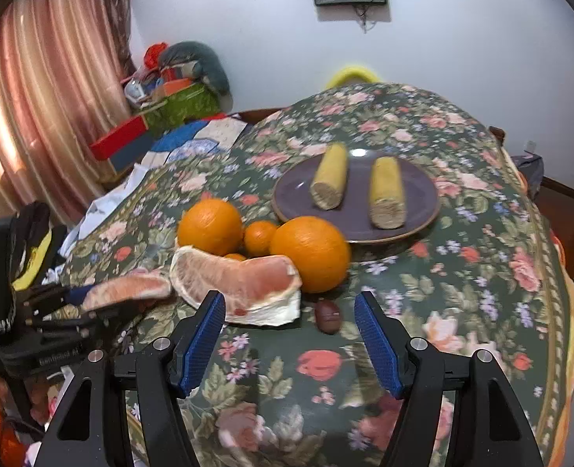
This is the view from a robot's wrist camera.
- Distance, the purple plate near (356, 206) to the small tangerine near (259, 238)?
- About 4.5 inches.
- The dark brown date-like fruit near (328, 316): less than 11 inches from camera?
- Yes.
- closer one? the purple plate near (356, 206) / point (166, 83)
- The purple plate near (356, 206).
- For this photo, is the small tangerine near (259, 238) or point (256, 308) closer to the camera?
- Point (256, 308).
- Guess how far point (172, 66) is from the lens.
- About 49.2 inches.
